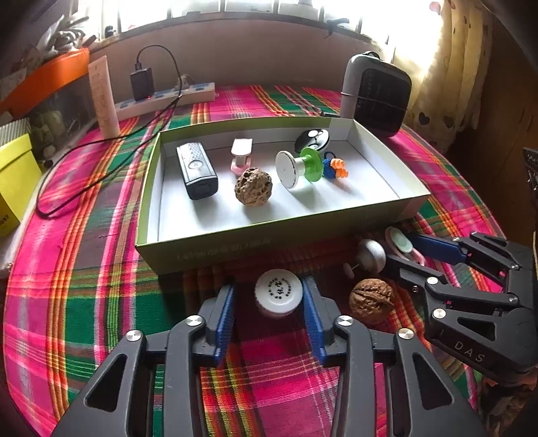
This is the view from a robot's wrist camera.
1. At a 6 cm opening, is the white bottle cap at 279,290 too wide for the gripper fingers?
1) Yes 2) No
2
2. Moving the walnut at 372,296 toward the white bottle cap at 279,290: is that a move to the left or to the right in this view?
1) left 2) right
1
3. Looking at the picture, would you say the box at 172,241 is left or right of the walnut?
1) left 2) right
1
